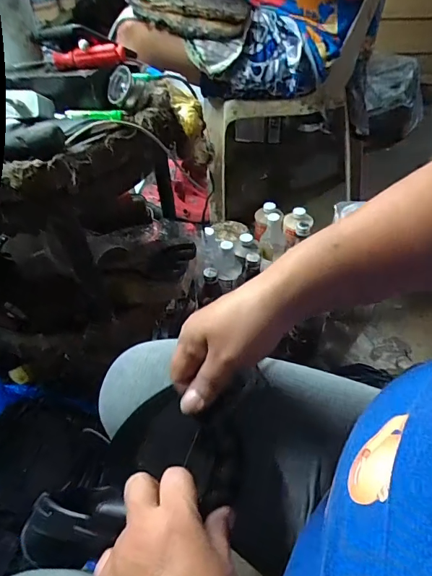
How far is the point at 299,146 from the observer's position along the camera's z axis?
160.7 centimetres

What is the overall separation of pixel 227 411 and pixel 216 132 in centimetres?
85.8

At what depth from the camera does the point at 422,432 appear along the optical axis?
7.20 inches

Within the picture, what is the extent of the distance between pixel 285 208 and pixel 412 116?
0.625m

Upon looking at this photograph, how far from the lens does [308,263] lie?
0.288 metres

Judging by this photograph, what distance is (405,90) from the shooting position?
143.6 centimetres

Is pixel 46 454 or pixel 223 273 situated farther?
pixel 223 273

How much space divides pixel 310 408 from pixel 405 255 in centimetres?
14.9

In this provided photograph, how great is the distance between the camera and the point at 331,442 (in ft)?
1.077

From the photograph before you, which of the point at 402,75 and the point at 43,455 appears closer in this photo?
the point at 43,455

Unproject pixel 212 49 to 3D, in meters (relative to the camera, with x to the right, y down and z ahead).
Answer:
(-0.008, -0.483, 0.830)

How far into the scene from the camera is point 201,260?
93.2cm

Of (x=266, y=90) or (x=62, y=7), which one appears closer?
(x=266, y=90)

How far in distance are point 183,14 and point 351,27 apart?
0.331 m

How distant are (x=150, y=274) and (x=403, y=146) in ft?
3.869

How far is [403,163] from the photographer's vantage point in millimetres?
1256

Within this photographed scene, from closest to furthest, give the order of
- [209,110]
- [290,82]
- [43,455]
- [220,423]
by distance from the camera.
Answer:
[220,423] → [43,455] → [290,82] → [209,110]

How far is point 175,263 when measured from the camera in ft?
2.039

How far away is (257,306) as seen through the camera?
0.292 meters

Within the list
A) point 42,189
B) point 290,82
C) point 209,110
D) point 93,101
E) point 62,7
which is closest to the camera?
point 42,189

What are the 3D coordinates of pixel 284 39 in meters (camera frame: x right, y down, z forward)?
(0.136, -0.492, 0.811)

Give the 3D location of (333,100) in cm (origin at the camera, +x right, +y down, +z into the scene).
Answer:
(27.8, -44.4, 97.2)

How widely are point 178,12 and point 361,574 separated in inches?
36.54
